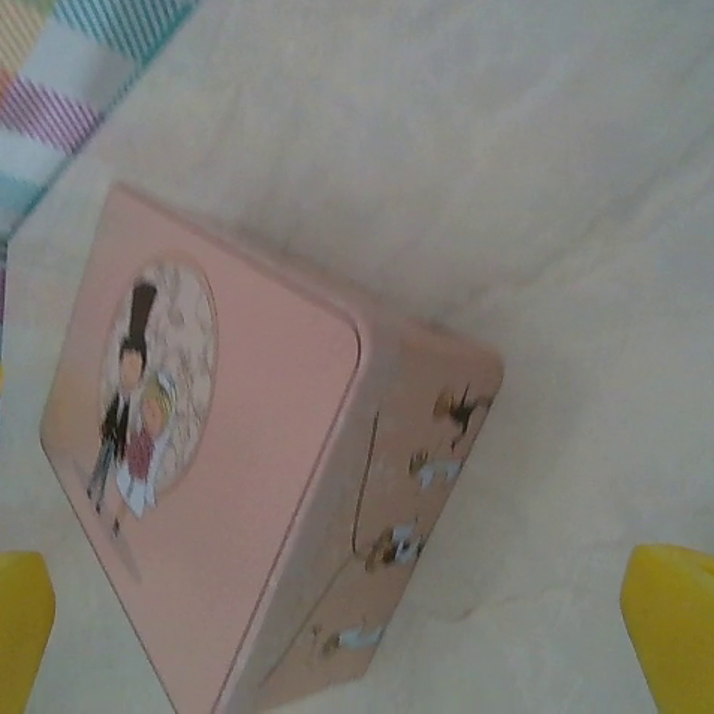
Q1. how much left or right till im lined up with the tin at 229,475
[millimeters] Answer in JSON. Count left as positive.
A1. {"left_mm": 39}

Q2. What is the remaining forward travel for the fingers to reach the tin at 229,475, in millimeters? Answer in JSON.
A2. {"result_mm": 114}

